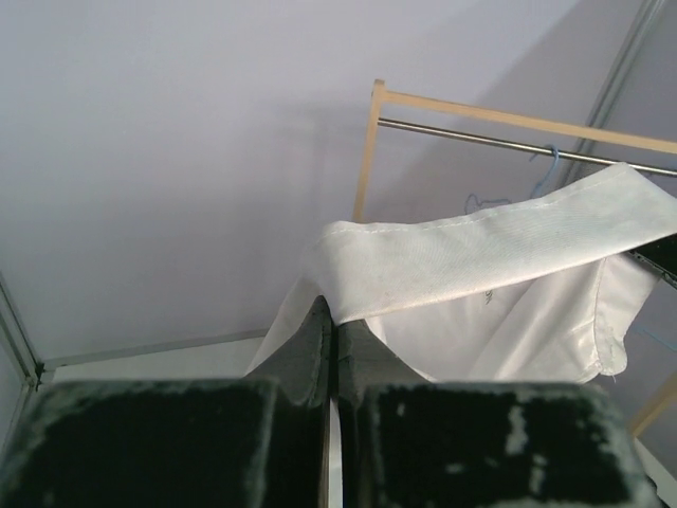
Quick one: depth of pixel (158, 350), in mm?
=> 883
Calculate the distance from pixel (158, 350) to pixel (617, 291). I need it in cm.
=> 87.1
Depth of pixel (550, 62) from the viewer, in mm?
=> 809
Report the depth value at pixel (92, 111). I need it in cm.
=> 60.1
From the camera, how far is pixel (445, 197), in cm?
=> 92.3
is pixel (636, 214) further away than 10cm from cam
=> Yes
